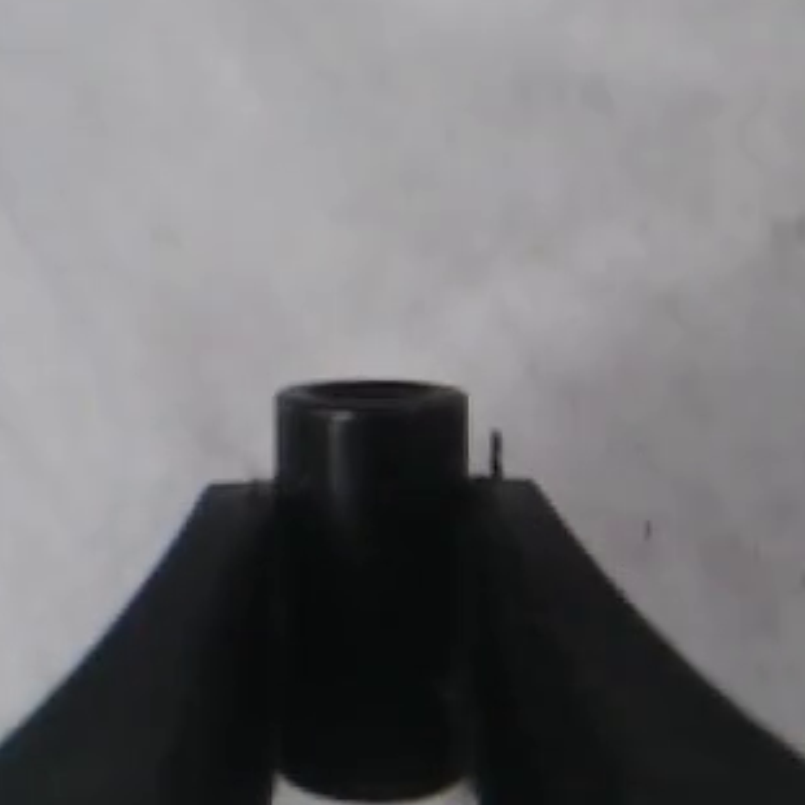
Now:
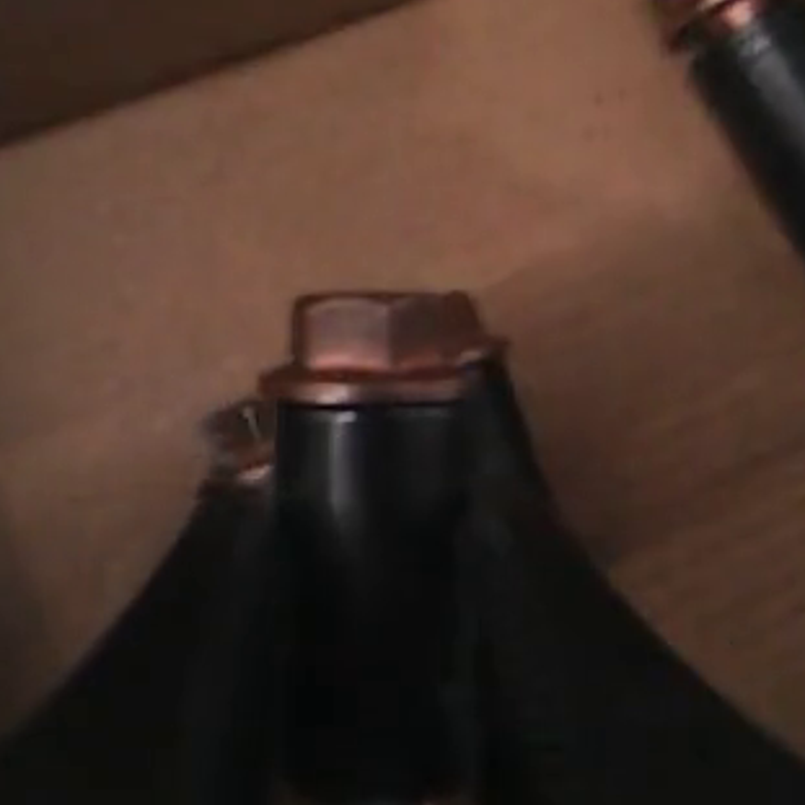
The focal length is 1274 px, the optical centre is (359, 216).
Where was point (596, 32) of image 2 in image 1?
out of view
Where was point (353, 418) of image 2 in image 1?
moved
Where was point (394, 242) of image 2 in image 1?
out of view
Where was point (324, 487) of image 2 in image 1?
moved
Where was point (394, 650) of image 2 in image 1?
moved
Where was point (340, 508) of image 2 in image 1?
moved
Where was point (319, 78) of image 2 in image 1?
out of view
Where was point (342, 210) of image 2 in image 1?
out of view
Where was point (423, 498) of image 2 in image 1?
moved
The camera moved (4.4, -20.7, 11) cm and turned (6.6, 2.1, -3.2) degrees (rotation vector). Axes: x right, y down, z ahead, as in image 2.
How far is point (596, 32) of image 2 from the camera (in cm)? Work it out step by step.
Same point in image 1: out of view, so can't triangulate
Depth by eye: about 18.2 cm
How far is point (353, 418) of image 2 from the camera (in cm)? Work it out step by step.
Same point in image 1: it moved, so can't triangulate
Depth by eye: about 10.6 cm
